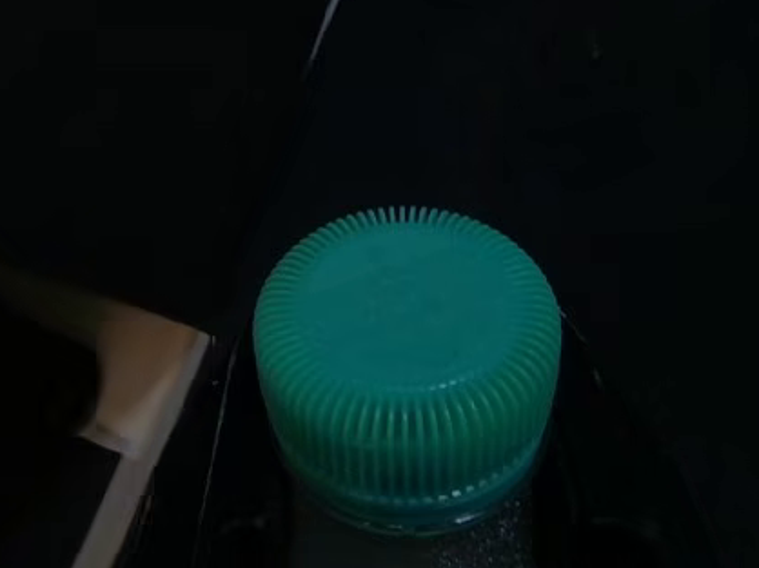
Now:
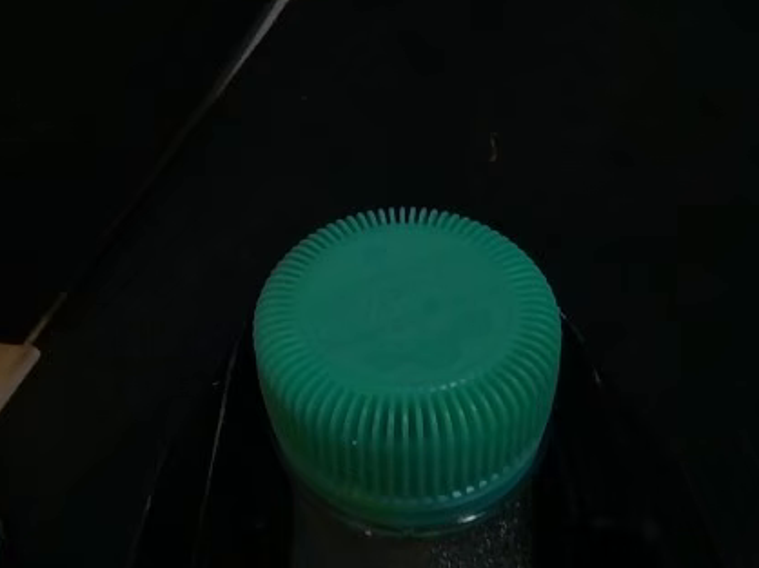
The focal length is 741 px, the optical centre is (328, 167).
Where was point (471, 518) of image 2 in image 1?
on the gripper
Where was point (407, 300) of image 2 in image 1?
on the gripper
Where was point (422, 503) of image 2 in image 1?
on the gripper
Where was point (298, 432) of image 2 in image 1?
on the gripper
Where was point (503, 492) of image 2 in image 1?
on the gripper
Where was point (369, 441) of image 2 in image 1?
on the gripper
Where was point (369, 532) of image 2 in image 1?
on the gripper
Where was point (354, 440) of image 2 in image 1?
on the gripper
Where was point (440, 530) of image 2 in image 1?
on the gripper
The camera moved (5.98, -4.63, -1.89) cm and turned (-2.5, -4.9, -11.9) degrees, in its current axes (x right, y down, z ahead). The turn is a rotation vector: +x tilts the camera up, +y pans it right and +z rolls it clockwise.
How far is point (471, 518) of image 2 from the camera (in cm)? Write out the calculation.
In image 1: it moves with the camera, so can't triangulate
Depth ~ 7.1 cm
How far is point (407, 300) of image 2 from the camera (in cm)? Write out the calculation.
In image 1: it moves with the camera, so can't triangulate
Depth ~ 7.3 cm
